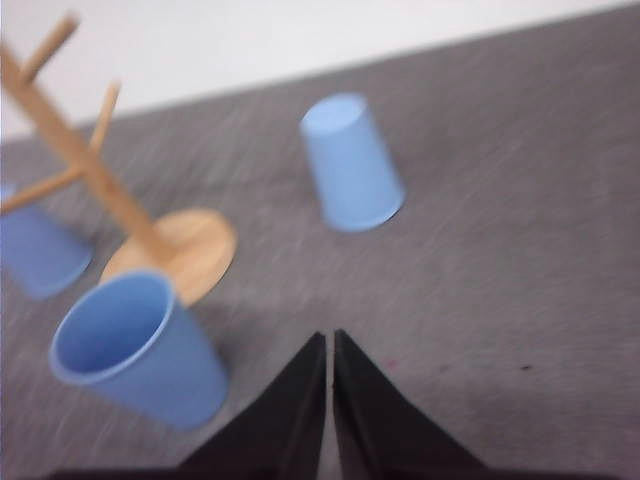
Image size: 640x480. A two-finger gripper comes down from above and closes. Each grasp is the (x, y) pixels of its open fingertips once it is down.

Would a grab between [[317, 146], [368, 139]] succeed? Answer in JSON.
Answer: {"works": false, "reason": "too_narrow"}

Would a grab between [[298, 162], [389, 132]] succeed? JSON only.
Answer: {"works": true}

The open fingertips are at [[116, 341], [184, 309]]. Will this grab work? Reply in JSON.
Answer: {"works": false, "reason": "too_narrow"}

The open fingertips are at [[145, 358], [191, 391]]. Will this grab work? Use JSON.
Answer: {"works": true}

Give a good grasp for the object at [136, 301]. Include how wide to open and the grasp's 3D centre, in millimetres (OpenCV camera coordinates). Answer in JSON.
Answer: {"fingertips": [[76, 391], [189, 296]], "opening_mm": 90, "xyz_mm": [-131, 70, 308]}

